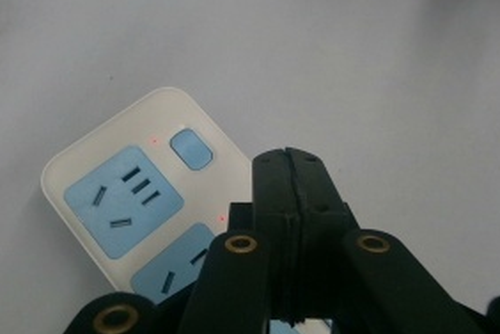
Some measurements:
the small blue switch tip-to-tip length (centimeters): 2
d(the small blue switch at (x=192, y=148), the outermost blue socket at (x=123, y=201)) (centimeters): 3
